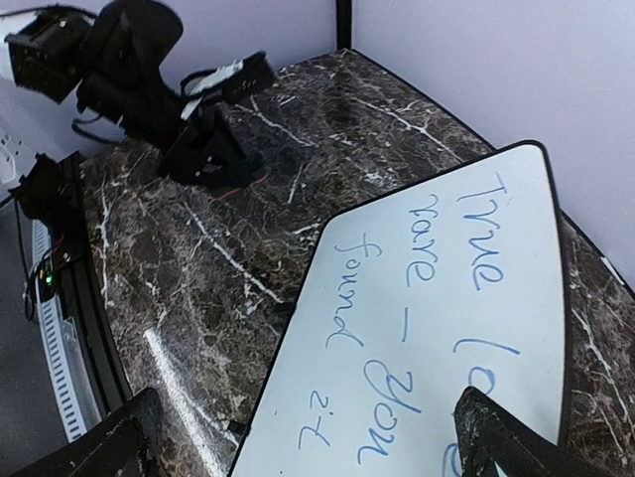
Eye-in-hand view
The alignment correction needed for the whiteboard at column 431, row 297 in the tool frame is 9.7 centimeters to the right and 6.6 centimeters down.
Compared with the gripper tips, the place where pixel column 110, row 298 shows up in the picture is higher.
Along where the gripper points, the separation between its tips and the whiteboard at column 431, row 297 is 15.0 centimeters.
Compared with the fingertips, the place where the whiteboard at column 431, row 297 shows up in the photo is higher.
